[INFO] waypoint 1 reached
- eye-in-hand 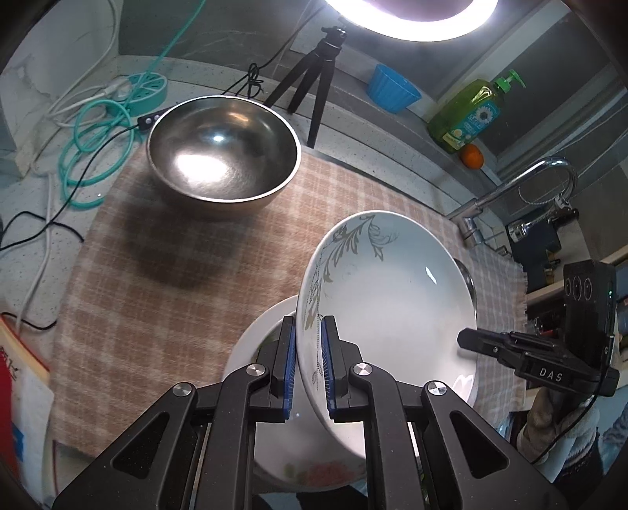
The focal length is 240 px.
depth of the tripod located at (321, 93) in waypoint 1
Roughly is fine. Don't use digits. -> twenty-nine centimetres
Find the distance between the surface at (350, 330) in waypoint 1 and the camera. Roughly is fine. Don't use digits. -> sixteen centimetres
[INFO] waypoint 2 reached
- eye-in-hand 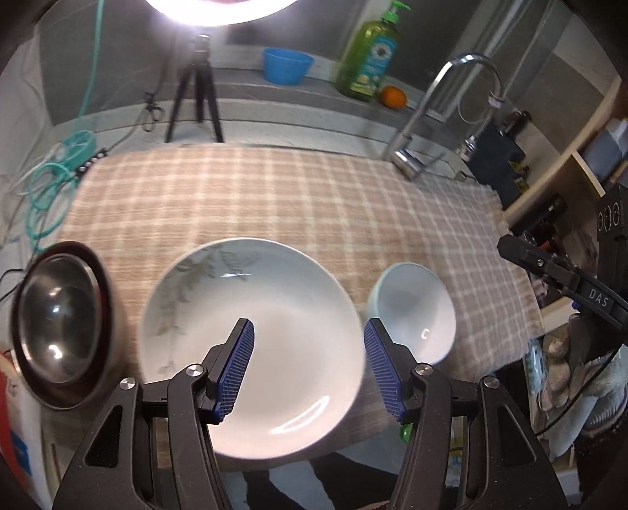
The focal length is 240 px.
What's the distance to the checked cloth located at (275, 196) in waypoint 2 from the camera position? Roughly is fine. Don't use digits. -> thirty-one centimetres
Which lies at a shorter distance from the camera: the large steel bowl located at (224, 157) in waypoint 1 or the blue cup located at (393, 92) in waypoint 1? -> the large steel bowl
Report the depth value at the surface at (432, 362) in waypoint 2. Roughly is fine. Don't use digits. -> twenty centimetres
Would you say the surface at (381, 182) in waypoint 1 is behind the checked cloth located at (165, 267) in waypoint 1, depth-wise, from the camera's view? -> yes
